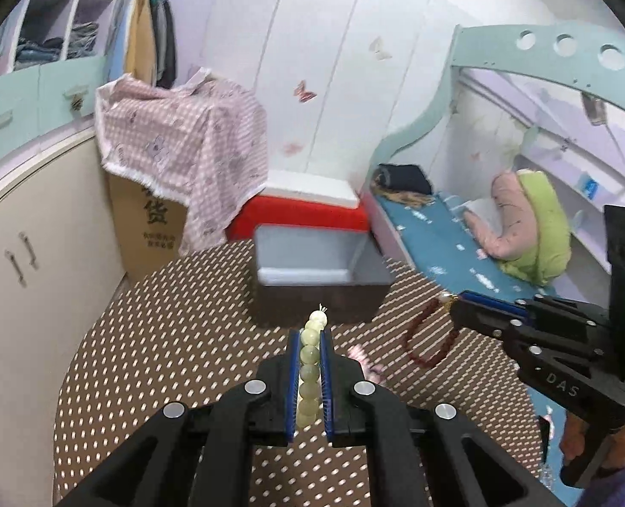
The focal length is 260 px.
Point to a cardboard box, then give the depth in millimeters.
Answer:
(139, 224), 889 millimeters

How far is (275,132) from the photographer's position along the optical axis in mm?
1425

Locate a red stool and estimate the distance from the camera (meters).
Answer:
(298,215), 1.368 meters

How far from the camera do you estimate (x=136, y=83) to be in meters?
0.664

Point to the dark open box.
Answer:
(315, 279)

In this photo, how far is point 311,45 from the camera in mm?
1115

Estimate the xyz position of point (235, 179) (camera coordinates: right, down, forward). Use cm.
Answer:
(-32.7, -32.0, 106.4)

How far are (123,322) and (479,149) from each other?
204.5cm

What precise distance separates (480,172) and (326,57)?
132.1 centimetres

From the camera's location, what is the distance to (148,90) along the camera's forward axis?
0.740 meters

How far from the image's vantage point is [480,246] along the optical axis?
50.47 inches

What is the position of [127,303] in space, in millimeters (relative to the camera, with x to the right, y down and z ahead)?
(-212, 54, 245)

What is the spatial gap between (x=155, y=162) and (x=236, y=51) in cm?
89.7

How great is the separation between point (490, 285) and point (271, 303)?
1135 millimetres

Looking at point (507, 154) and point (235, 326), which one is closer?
point (235, 326)

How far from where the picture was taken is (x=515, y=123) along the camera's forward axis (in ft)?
4.421

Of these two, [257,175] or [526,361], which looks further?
[257,175]

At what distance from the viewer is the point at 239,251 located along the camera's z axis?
36.3cm

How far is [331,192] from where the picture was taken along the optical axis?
4.638 ft

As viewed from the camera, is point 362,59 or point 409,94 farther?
point 409,94

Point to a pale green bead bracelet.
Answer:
[309,371]
